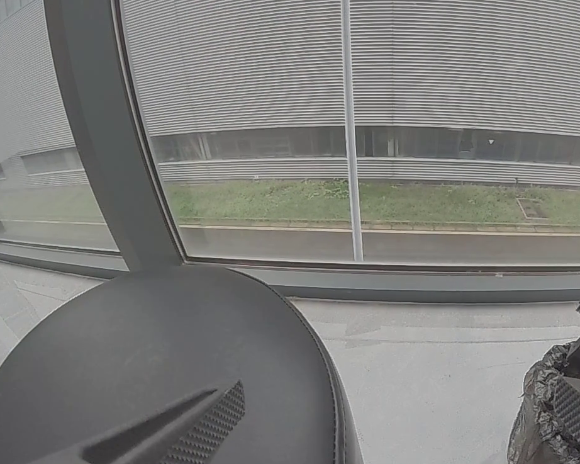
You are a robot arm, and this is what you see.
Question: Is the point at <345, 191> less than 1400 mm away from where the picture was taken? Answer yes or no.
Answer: yes

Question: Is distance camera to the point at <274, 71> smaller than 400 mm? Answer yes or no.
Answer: no

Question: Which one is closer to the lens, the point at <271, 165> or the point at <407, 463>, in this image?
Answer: point at <407, 463>

